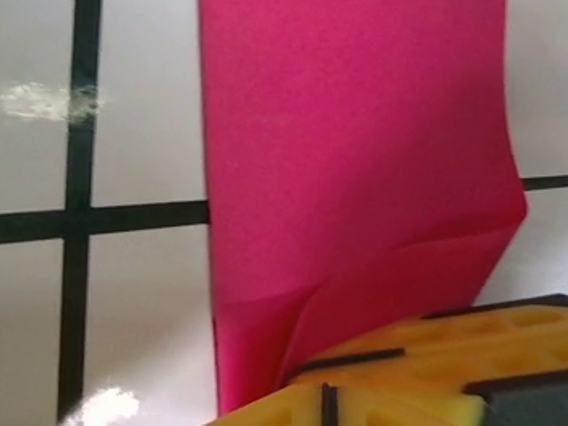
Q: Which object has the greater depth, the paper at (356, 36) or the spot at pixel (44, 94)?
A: paper at (356, 36)
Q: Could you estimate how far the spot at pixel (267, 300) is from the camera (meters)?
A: 0.117
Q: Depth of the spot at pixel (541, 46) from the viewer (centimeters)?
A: 17.4
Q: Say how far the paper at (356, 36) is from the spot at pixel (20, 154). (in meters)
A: 0.066
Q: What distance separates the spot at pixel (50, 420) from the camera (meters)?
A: 0.093
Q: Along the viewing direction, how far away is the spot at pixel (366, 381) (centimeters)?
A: 11.2
